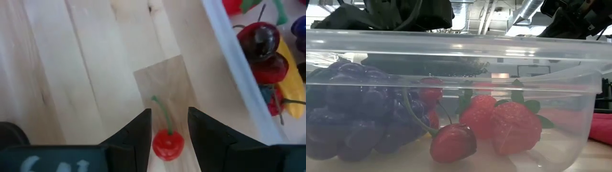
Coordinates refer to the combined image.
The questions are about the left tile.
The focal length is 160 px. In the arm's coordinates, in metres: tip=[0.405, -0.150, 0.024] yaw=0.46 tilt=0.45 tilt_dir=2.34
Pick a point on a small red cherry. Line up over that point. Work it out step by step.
Small red cherry: pixel (167, 143)
Going straight down, the gripper lands at: (170, 111)
Gap right in the picture: about -0.002 m
Gap up in the picture: about -0.024 m
Picture right, in the arm's axes = (cos(yaw), sin(yaw)) = (cos(0.46), sin(0.46)) = (0.896, 0.444)
Picture up, in the arm's axes = (-sin(yaw), cos(yaw)) = (-0.444, 0.896)
Move = gap right * picture right + gap up * picture up = -0.002 * (0.896, 0.444) + (-0.024) * (-0.444, 0.896) = (0.009, -0.022) m
Goal = tip + move = (0.405, -0.150) + (0.009, -0.022) = (0.414, -0.172) m
Distance to move = sqrt(0.009^2 + (-0.022)^2) = 0.024 m
Lined up already (within 0.02 m)? 0.024 >= 0.02, so no
